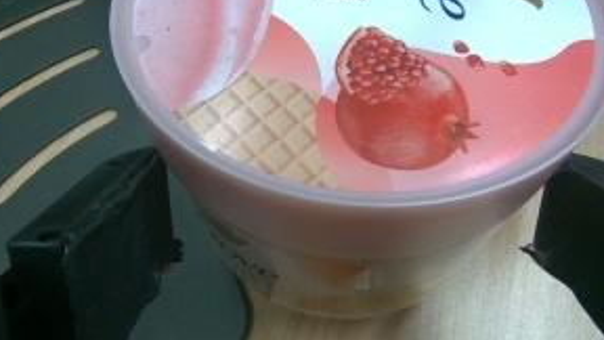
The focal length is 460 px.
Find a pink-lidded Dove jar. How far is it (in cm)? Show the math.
Pixel: (370, 49)
Endpoints: (143, 111), (602, 111)
Span in the image = 602 − 143 = 459 px
Real span ≈ 6.9 cm
Distance = focal length × real span / span in the image = 460 × 6.9 / 459 = 6.9 cm
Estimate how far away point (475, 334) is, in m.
0.14
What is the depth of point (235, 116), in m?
0.07
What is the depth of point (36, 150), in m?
0.18
